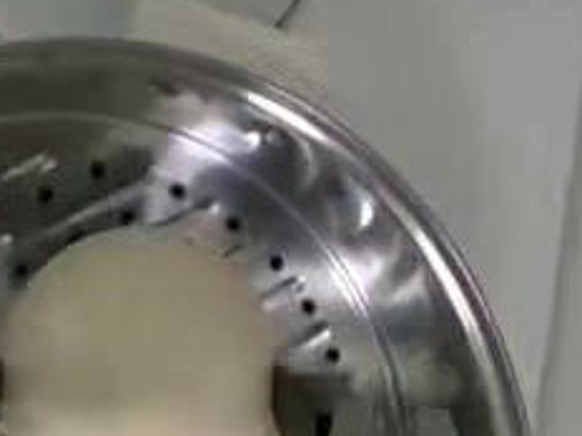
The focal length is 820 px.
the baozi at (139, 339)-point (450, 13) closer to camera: baozi at (139, 339)
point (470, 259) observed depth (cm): 57.2
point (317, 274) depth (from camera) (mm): 346
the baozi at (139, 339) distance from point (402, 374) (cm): 12.9
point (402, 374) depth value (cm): 32.0
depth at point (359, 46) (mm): 563
